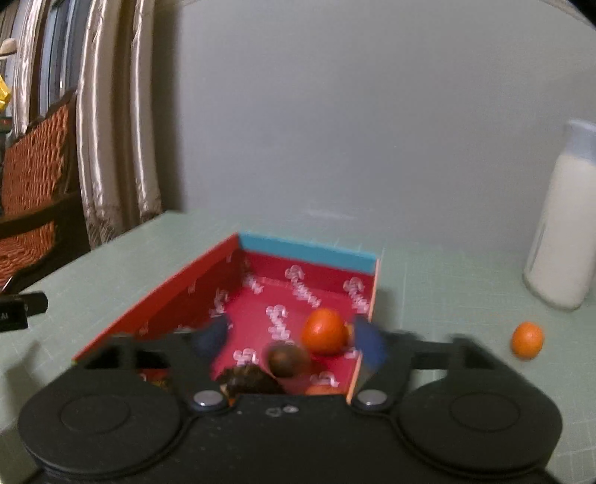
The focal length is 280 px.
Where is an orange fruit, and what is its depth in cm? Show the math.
Location: (323, 333)
Endpoints: (321, 355), (329, 308)
Size in pixels = √((329 − 321)² + (355 − 308)²) = 48 px
Physical size ≈ 3.9 cm
Distance from the camera = focal length × physical size ÷ size in pixels = 280 × 3.9 ÷ 48 = 22.8 cm
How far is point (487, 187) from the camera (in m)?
0.36
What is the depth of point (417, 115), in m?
0.36
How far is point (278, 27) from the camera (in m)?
0.38
